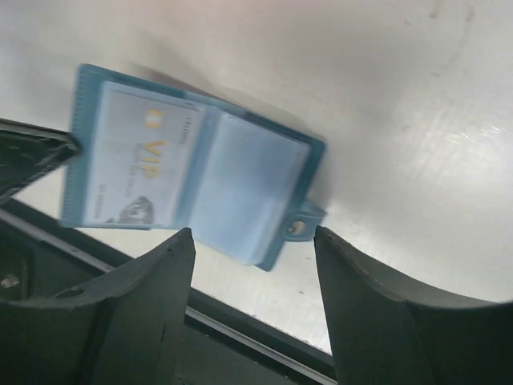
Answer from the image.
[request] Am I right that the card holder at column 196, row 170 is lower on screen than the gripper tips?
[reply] No.
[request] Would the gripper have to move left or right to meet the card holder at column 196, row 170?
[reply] I'm going with left.
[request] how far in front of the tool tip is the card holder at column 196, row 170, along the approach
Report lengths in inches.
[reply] 2.7in forward.
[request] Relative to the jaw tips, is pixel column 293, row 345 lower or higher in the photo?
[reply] Pixel column 293, row 345 is lower in the photo.
